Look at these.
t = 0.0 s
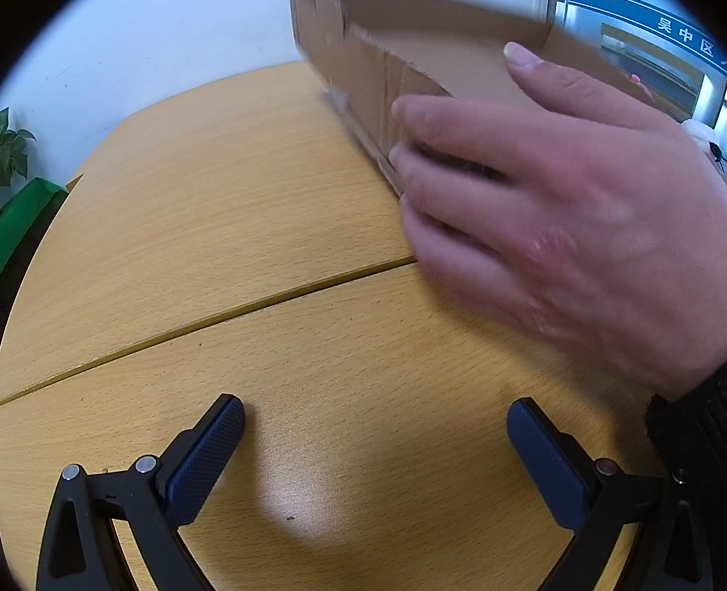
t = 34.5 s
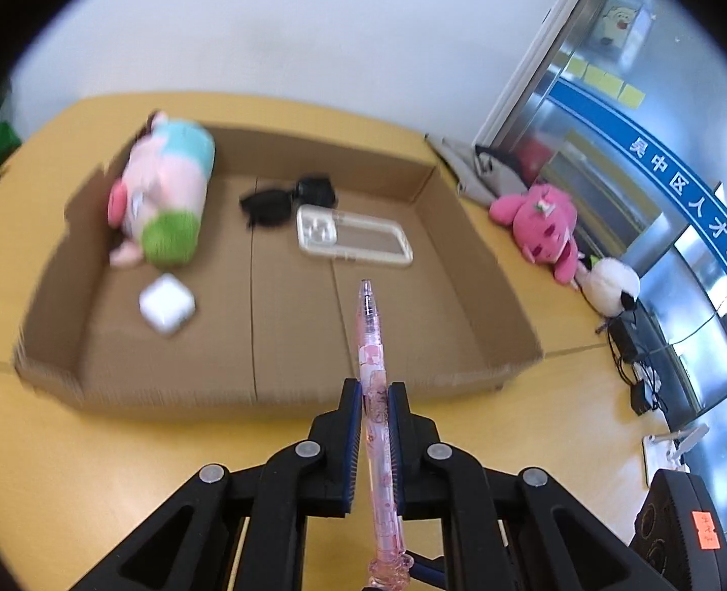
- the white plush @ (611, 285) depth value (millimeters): 508
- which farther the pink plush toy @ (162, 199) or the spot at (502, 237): spot at (502, 237)
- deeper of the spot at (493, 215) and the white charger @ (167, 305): spot at (493, 215)
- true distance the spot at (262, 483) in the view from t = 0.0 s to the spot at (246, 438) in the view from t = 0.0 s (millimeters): 16
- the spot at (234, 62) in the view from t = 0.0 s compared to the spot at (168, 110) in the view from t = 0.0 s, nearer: spot at (168, 110) in the view from t = 0.0 s
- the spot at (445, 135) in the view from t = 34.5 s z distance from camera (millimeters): 928
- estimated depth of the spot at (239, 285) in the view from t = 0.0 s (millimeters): 131
